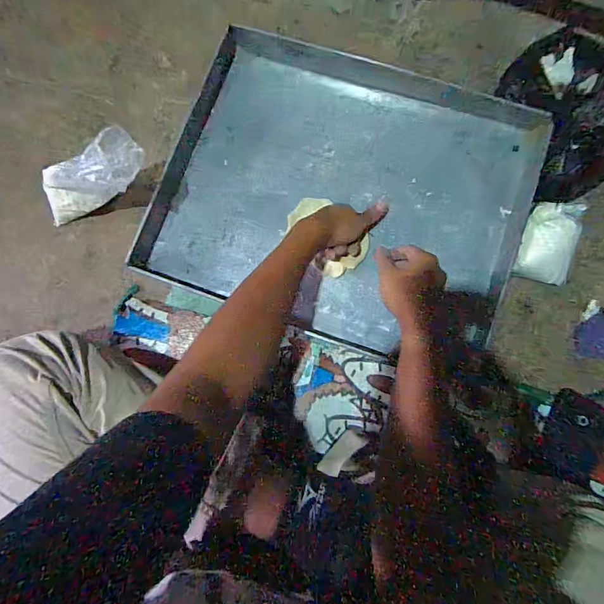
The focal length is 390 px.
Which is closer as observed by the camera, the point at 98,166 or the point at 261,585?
the point at 261,585

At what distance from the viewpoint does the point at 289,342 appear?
1.865 ft

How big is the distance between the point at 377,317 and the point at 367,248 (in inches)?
4.07

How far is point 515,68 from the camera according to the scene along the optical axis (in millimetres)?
597

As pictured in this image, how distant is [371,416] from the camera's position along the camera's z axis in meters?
0.550

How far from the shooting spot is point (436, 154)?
611mm

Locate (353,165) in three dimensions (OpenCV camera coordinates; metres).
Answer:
(0.082, -0.217, 0.619)

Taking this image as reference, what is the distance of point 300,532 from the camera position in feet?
1.407

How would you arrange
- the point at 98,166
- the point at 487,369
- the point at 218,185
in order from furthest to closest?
the point at 218,185, the point at 487,369, the point at 98,166

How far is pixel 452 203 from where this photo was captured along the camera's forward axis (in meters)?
0.596

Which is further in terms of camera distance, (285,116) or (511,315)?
(285,116)

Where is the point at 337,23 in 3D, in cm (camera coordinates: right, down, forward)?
(6.0, -46.6, 65.1)

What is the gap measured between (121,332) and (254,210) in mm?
268

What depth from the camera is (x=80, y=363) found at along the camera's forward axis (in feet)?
1.433

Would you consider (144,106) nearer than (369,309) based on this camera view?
No

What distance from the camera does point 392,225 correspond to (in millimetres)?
601

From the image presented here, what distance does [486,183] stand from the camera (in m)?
0.586

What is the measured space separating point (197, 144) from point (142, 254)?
7.53 inches

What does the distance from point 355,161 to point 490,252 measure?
24.7 cm

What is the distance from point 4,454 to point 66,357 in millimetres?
111

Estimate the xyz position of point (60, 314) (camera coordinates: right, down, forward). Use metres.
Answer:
(-0.370, 0.019, 0.598)

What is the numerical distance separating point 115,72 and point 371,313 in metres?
0.582

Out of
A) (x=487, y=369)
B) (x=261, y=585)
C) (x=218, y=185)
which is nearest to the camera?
(x=261, y=585)
